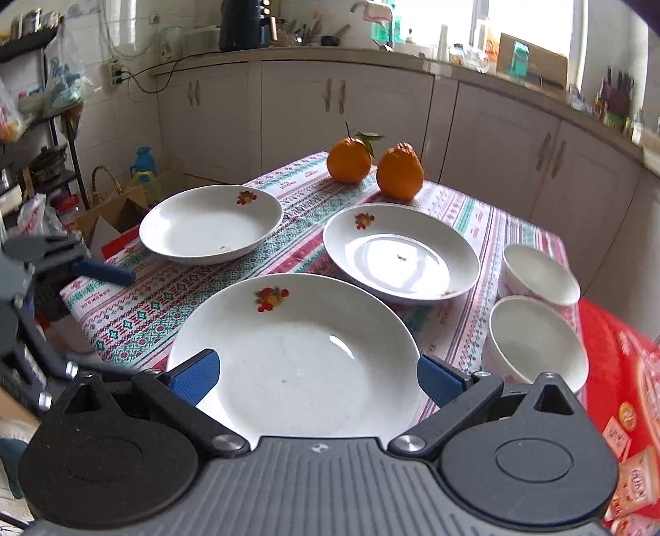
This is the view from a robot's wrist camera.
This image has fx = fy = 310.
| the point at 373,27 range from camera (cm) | 114.4 |
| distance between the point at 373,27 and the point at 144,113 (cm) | 139.6 |
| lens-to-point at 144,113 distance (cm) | 143.6 |
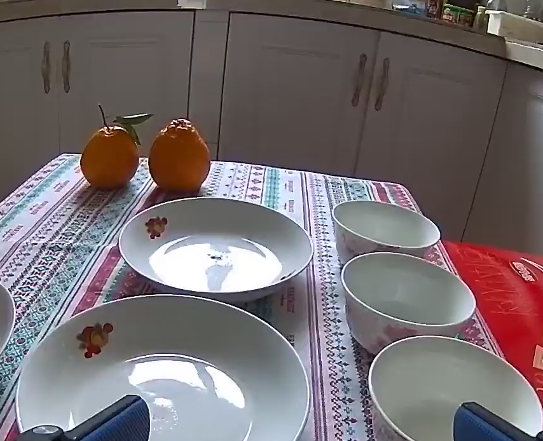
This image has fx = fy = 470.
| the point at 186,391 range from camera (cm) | 29.6 |
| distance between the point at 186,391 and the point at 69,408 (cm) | 8.0 |
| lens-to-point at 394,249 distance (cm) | 41.4 |
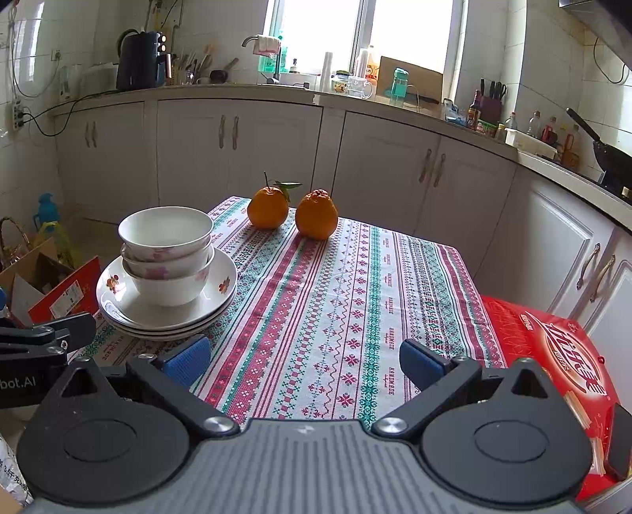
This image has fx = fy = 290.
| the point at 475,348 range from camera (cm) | 36.1 |
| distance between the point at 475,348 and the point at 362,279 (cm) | 21.2 |
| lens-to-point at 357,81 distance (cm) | 103.0 |
